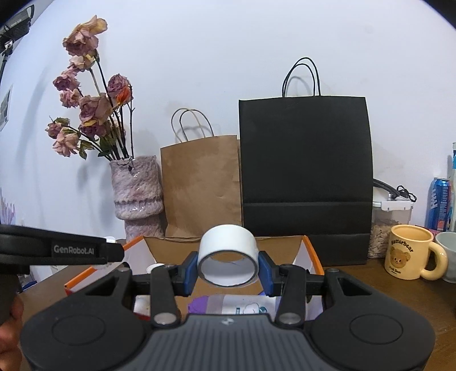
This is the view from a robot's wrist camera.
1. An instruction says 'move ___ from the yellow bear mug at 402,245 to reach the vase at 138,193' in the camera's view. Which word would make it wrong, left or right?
Right
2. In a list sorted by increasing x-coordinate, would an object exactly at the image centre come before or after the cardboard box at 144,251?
After
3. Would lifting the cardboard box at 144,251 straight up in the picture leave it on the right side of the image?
No
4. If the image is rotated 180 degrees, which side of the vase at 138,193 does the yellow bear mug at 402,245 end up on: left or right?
Left
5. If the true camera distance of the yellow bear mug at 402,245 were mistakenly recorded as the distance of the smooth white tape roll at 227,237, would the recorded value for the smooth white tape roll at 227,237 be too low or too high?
Too high
